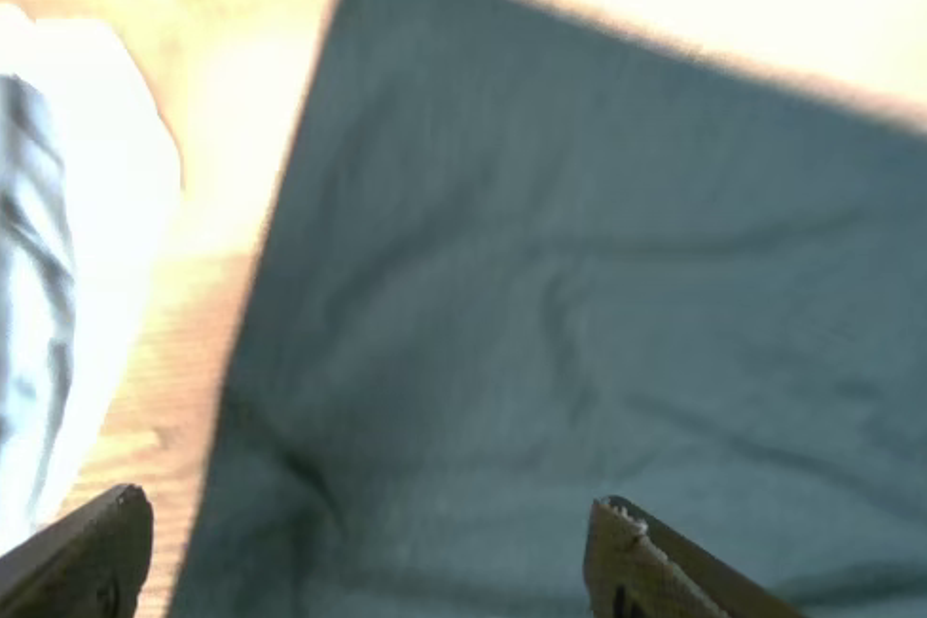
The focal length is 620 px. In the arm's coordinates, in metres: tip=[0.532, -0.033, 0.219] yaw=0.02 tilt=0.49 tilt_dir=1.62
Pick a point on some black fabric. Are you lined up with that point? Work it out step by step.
Black fabric: at (617, 289)
Spot straight below the gripper: (375, 382)
Error right in the image: about 0.125 m
Error up in the image: about 0.051 m
Image right, in the arm's axes = (cos(yaw), sin(yaw)) = (cos(0.02), sin(0.02)) = (1.000, 0.020)
Image up, in the arm's axes = (-sin(yaw), cos(yaw)) = (-0.020, 1.000)
Move = error right * image right + error up * image up = 0.125 * (1.000, 0.020) + 0.051 * (-0.020, 1.000) = (0.124, 0.053) m
Target = tip + move = (0.532, -0.033) + (0.124, 0.053) = (0.656, 0.020) m
Distance to move = sqrt(0.124^2 + 0.053^2) = 0.135 m
Lined up (within 0.02 m)? 0.135 >= 0.02, so no
